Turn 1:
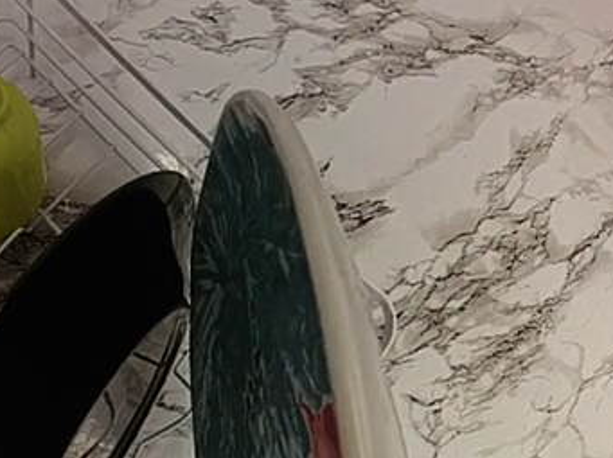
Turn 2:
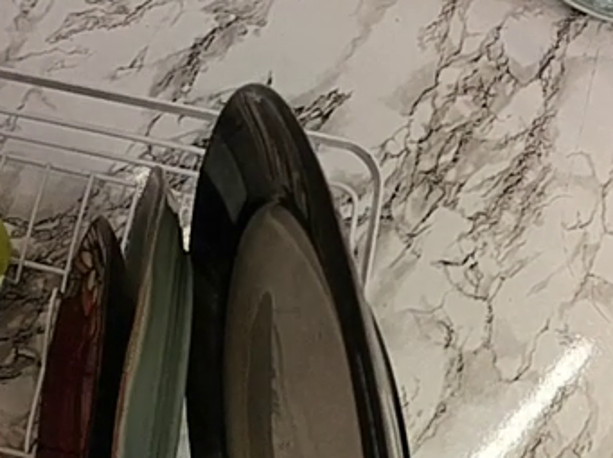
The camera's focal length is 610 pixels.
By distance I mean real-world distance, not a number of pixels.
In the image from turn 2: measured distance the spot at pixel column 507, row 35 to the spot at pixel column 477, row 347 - 254mm
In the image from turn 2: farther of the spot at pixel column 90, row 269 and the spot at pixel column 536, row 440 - The spot at pixel column 536, row 440
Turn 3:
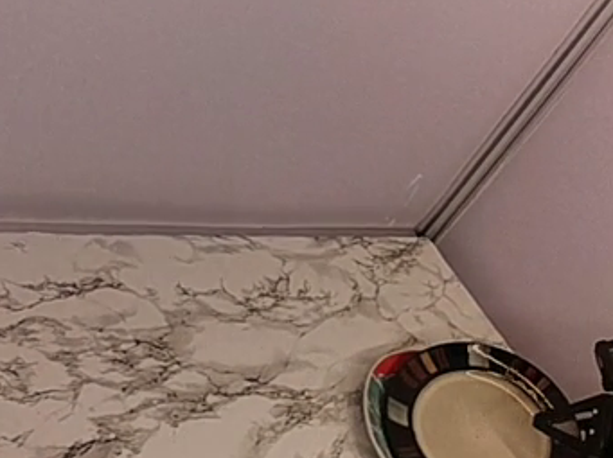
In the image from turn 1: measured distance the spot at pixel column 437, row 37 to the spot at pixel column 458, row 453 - 329mm
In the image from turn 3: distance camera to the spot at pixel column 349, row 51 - 623mm
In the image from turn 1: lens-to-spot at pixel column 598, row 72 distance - 521mm
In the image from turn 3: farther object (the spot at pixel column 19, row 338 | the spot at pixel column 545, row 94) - The spot at pixel column 545, row 94
